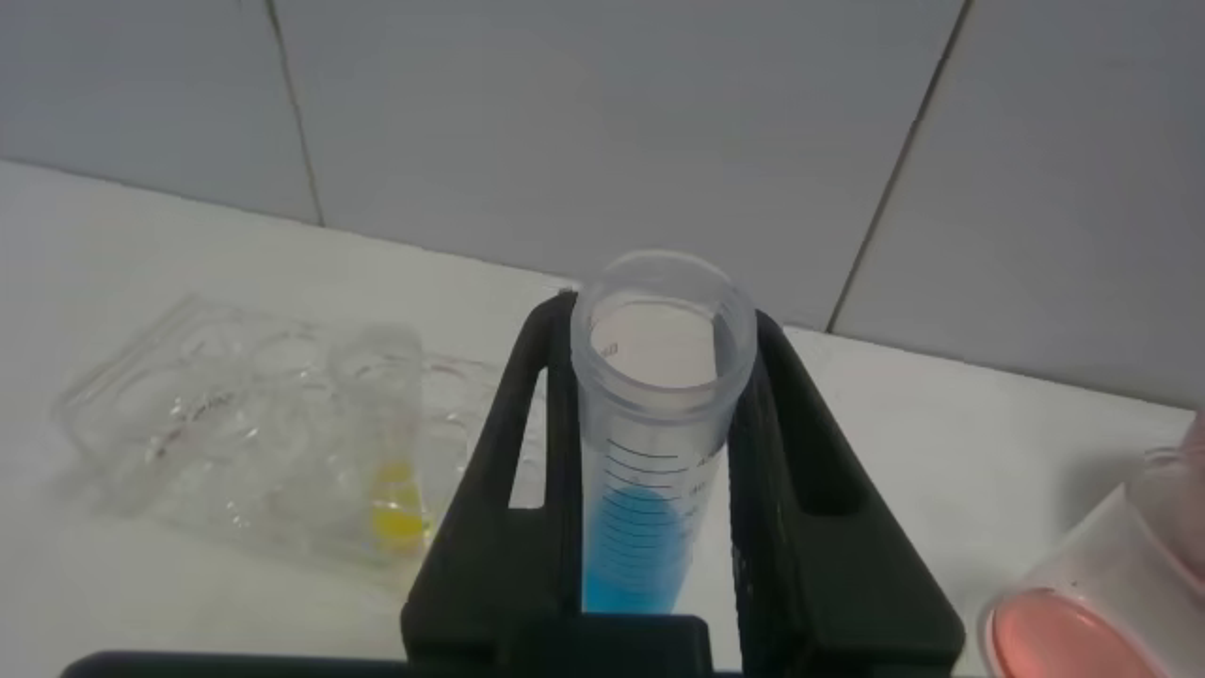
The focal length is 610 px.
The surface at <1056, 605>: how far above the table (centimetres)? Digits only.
0.0
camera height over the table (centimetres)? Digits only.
26.3
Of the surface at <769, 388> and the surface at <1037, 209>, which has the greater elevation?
surface at <769, 388>
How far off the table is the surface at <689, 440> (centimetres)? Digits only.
18.3
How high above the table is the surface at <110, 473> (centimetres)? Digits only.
0.0
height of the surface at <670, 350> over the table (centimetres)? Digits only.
19.2
